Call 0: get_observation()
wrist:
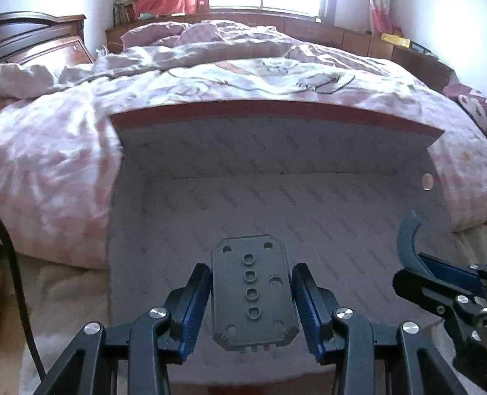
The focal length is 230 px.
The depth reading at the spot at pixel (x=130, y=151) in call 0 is 0.16 m.
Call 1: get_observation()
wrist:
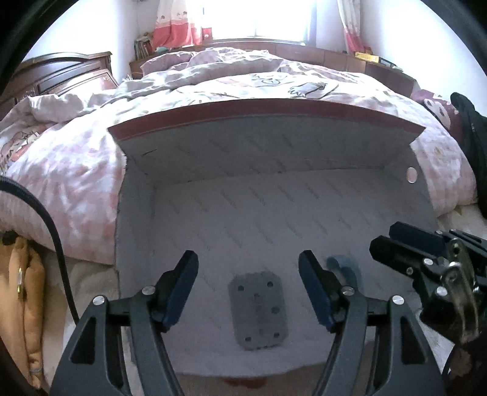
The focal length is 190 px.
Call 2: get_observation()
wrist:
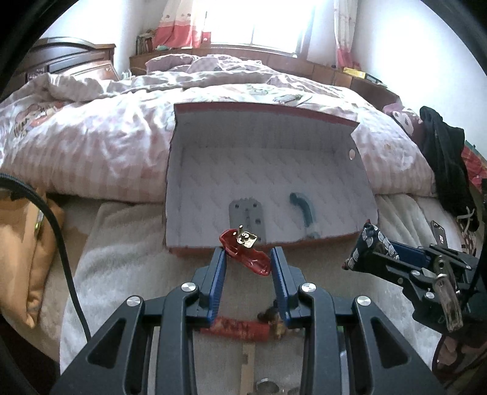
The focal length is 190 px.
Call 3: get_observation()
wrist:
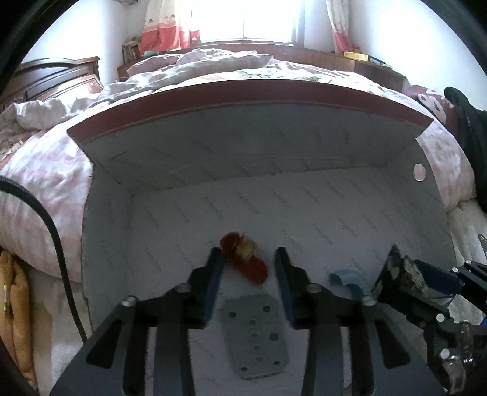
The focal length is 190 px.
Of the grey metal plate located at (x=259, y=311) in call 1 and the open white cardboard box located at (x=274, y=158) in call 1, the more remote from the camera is the open white cardboard box.
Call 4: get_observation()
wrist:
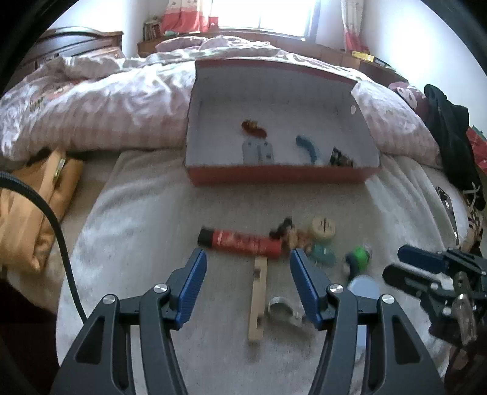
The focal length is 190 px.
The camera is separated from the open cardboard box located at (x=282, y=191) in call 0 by 0.21 m.
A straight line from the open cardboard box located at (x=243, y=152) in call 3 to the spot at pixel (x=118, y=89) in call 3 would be 0.42 m long.
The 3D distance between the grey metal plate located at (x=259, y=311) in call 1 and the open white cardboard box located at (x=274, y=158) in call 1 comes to 0.13 m.
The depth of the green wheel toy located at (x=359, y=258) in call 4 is 0.16 m.
